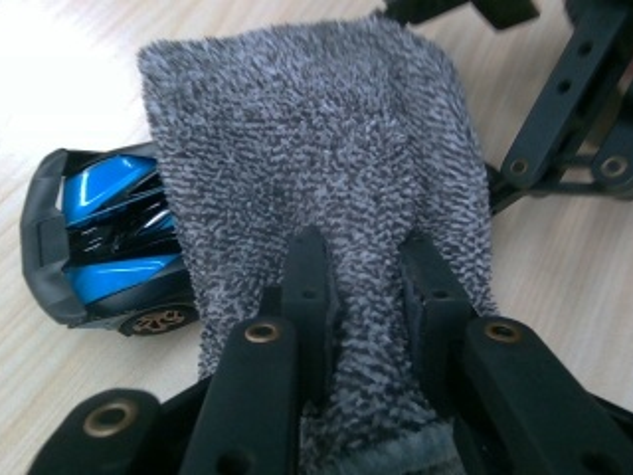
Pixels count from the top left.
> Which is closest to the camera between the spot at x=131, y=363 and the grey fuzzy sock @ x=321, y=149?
The grey fuzzy sock @ x=321, y=149.
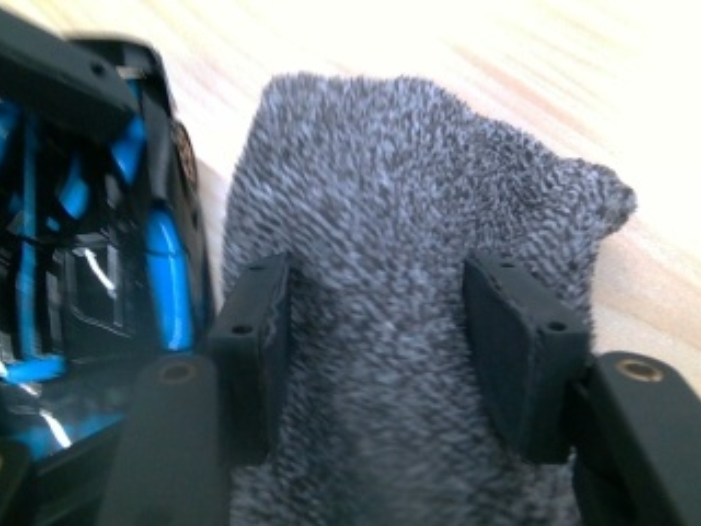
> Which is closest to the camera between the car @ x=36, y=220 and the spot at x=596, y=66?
The car @ x=36, y=220.
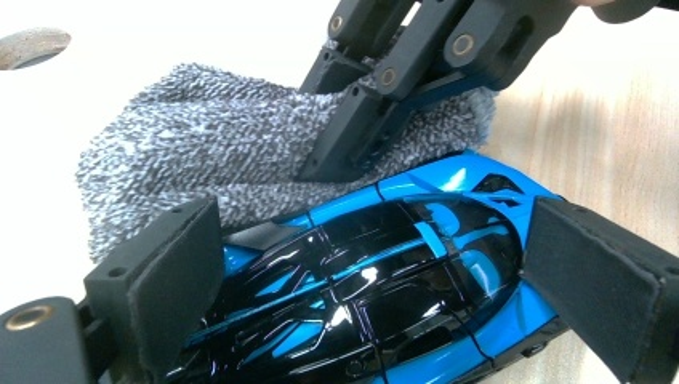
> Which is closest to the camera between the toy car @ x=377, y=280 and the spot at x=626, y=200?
The toy car @ x=377, y=280.
